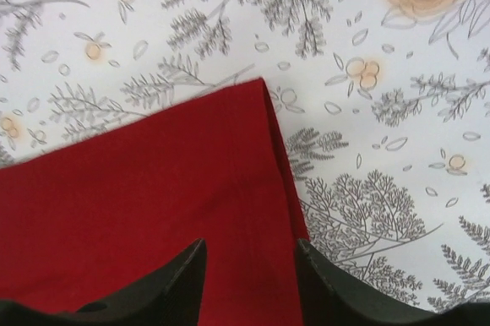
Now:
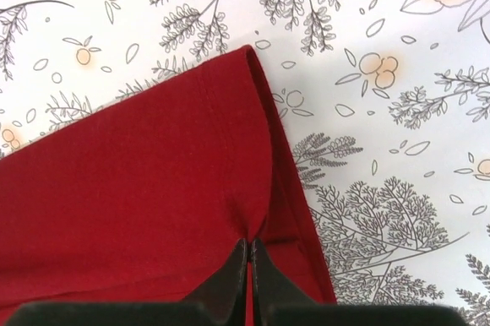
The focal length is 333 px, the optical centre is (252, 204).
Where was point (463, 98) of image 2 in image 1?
[435, 100]
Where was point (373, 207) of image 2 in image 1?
[358, 199]
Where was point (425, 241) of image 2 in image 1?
[404, 232]
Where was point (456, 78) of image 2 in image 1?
[428, 82]
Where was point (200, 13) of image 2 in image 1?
[207, 17]
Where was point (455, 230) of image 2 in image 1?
[431, 222]
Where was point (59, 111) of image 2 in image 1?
[63, 102]
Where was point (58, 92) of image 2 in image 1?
[64, 83]
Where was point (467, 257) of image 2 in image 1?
[442, 247]
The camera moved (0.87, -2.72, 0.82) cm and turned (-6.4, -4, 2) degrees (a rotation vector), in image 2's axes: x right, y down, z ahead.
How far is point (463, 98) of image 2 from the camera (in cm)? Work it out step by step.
Match in image 1: (435, 100)
Lens distortion: small
Corrected for the turn = (435, 100) rotated by (6.4, 4, -2) degrees = (471, 44)
Shift in y = 44 - 98 = -54 px
Pixels from centre = 44 - 204 = -160 px
Depth = (focal length × move down - pixels from centre × move ahead) / shift = (333 × (-2.72) - (-160) × 0.82) / (-54) = (-905.76 - (-131.2)) / (-54) = -774.56 / (-54) = 14.3 cm
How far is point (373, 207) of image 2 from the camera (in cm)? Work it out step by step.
Match in image 1: (358, 199)
Lens distortion: small
Corrected for the turn = (358, 199) rotated by (6.4, 4, -2) degrees = (384, 157)
Shift in y = 157 - 207 = -50 px
Pixels from centre = 157 - 204 = -47 px
Depth = (focal length × move down - pixels from centre × move ahead) / shift = (333 × (-2.72) - (-47) × 0.82) / (-50) = (-905.76 - (-38.54)) / (-50) = -867.22 / (-50) = 17.3 cm
